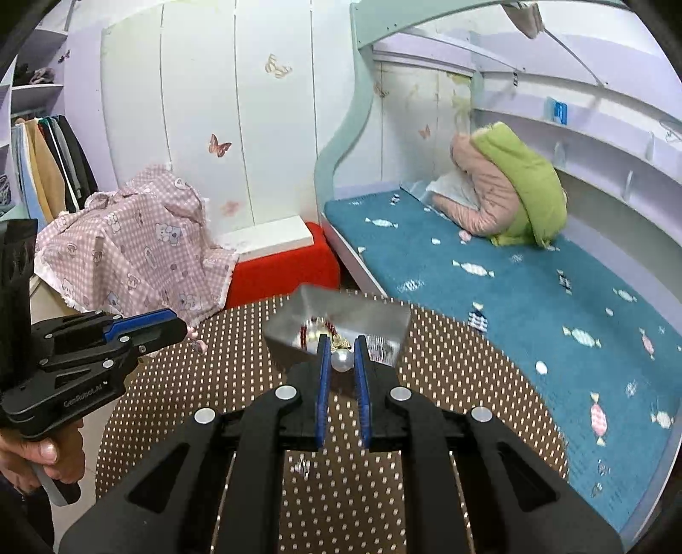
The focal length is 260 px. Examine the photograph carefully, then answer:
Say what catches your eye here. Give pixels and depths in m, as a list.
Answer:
- round white pearl [343,361]: 0.124 m

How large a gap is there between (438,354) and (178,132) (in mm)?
1450

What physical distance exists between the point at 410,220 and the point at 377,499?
124.0 cm

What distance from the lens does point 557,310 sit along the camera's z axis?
69.4 centimetres

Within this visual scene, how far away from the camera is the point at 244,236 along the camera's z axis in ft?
4.386

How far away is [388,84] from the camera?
1.208 meters

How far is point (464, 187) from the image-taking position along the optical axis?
1169mm

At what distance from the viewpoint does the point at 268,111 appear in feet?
3.684

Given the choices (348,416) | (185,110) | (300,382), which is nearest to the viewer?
(300,382)

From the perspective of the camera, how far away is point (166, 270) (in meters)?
0.874

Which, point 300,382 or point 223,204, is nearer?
point 300,382

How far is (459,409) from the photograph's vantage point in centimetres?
24.4

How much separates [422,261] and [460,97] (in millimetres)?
1328

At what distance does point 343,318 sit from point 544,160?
1.293 m

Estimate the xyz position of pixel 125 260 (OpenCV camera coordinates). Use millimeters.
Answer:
(-627, -49, 578)

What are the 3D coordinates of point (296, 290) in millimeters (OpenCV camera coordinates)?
(-55, 17, 323)

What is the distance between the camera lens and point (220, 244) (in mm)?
1273

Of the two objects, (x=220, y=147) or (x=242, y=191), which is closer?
(x=220, y=147)
